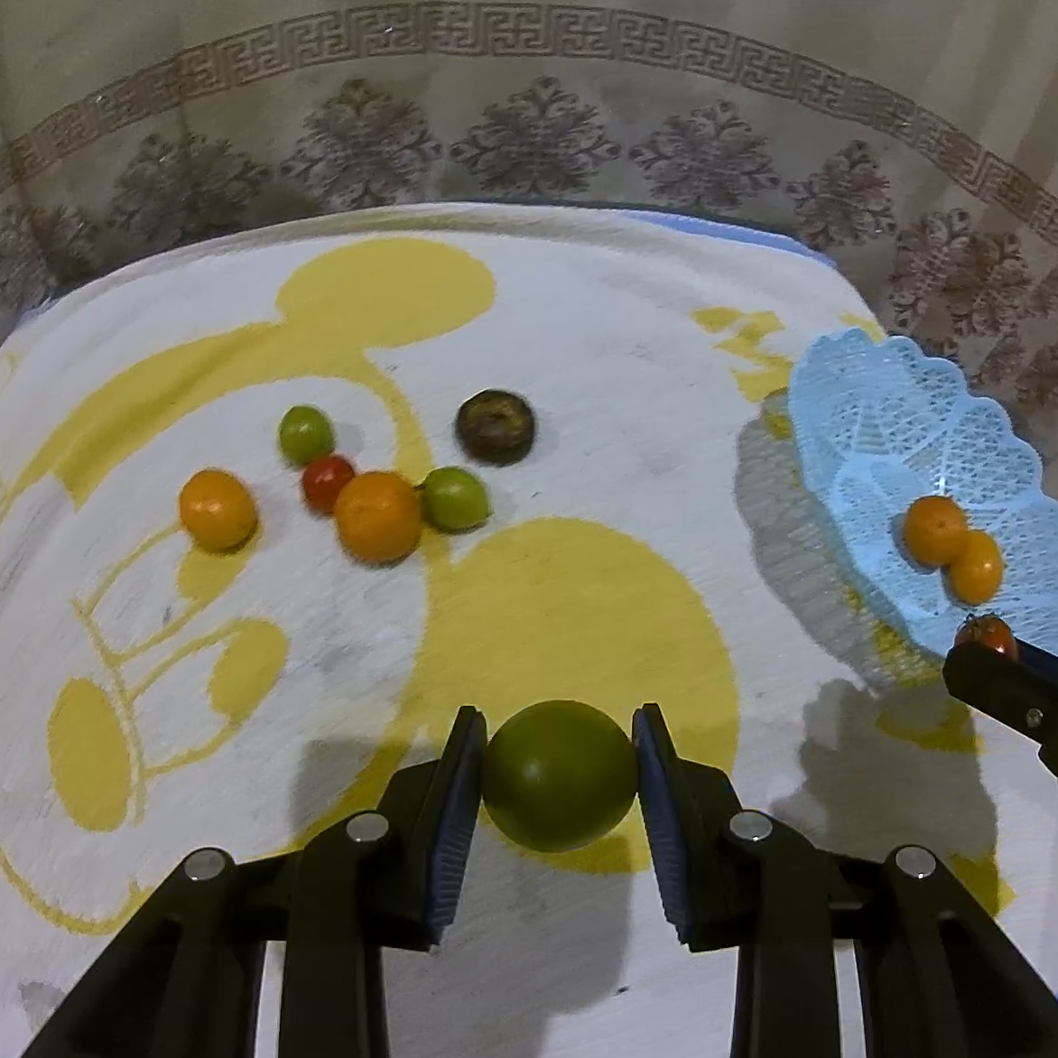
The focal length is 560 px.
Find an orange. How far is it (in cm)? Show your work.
Pixel: (375, 511)
Edge pixels: (378, 471), (378, 563)
Size in pixels = 563 − 471 = 92 px
Real size ≈ 3.9 cm
Distance from the camera = focal length × real size / size in pixels = 560 × 3.9 / 92 = 23.7 cm
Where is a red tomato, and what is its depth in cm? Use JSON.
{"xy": [326, 474], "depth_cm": 23.4}
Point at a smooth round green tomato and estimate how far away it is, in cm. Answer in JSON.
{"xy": [561, 772], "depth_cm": 10.0}
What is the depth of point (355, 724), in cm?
21.1
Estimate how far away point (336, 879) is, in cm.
6.2
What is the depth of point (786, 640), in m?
0.24
